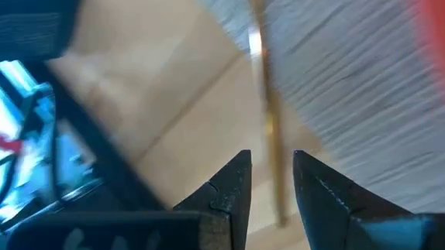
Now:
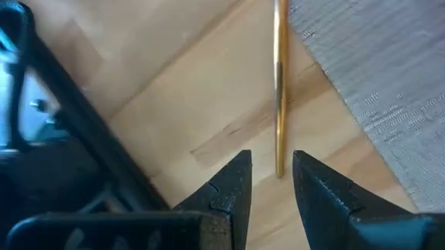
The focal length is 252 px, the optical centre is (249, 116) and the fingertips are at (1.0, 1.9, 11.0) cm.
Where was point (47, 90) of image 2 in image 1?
[84, 144]
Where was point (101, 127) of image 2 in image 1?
[130, 170]
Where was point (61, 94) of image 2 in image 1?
[95, 147]
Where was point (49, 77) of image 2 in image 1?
[84, 131]
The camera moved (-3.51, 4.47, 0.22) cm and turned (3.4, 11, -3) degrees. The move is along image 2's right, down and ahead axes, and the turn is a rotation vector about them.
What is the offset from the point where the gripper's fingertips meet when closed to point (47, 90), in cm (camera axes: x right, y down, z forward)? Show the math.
Match in image 1: (84, 144)
Lens distortion: small
Corrected for the turn = (84, 144) rotated by (-3.4, -11, 3) degrees = (0, 154)
Shift in y = 154 - 90 = 64 px
Pixels from centre = 154 - 116 = 38 px
Depth = (focal length * move down - pixels from centre * move ahead) / shift = (252 * 4.47 - 38 * 0.22) / 64 = (1126.44 - 8.36) / 64 = 1118.08 / 64 = 17.5 cm
Right of the camera: about -14.2 cm
Down from the camera: about -1.9 cm
Offset = (right, down, depth) - fingertips = (-14.2, -1.9, 17.5) - (1.0, 1.9, 11.0) = (-15.2, -3.8, 6.5) cm
If I closed now, would that point be between the fingertips? no
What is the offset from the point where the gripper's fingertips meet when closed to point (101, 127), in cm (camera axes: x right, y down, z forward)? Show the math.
Match in image 1: (130, 170)
Lens distortion: small
Corrected for the turn = (130, 170) rotated by (-3.4, -11, 3) degrees = (58, 185)
Shift in y = 185 - 127 = 58 px
Pixels from centre = 185 - 116 = 69 px
Depth = (focal length * move down - pixels from centre * move ahead) / shift = (252 * 4.47 - 69 * 0.22) / 58 = (1126.44 - 15.18) / 58 = 1111.26 / 58 = 19.2 cm
Right of the camera = (x - centre x) * depth / focal length = (101 - 249) * 19.2 / 252 = -11.3 cm
Down from the camera = (y - centre y) * depth / focal length = (127 - 116) * 19.2 / 252 = 0.8 cm
Offset = (right, down, depth) - fingertips = (-11.3, 0.8, 19.2) - (1.0, 1.9, 11.0) = (-12.3, -1.1, 8.2) cm
If I closed now, would that point be between the fingertips? no
